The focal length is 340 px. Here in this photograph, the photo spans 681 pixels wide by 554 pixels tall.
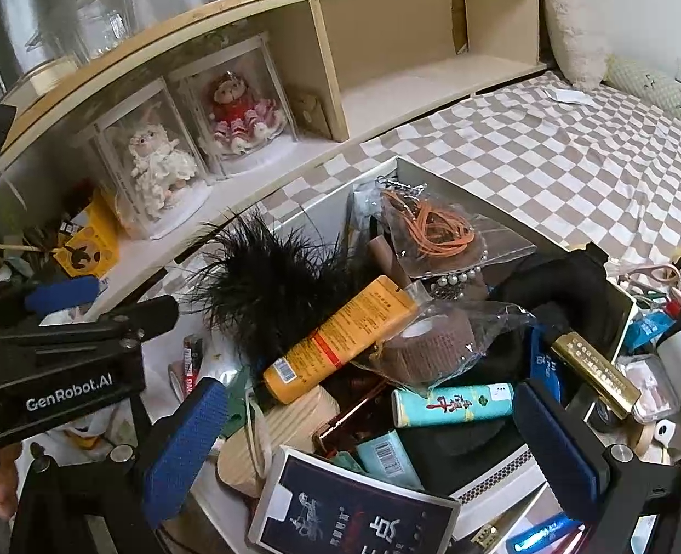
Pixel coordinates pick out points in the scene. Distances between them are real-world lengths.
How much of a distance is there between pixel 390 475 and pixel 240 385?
106 millimetres

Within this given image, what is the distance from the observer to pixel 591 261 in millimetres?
204

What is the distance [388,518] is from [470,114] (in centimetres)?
65.9

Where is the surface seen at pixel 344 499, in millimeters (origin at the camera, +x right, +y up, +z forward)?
(0, -101, 131)

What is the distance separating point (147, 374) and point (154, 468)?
0.659ft

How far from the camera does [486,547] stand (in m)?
0.116

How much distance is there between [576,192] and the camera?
41.8 centimetres

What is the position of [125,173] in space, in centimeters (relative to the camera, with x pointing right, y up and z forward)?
(-31.2, 14.8, 40.0)

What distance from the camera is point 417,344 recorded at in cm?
16.6

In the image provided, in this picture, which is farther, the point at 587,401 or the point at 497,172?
the point at 497,172

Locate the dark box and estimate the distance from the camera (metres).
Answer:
[355, 529], 0.121 metres

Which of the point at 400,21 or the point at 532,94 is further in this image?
the point at 400,21

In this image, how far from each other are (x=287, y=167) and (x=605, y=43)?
3.196ft

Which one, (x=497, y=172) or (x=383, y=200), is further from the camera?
(x=497, y=172)

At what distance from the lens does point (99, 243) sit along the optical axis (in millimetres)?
425

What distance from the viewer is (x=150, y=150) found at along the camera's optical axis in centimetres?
43.0

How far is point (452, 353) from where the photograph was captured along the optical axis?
159 millimetres

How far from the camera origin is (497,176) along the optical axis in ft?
1.501
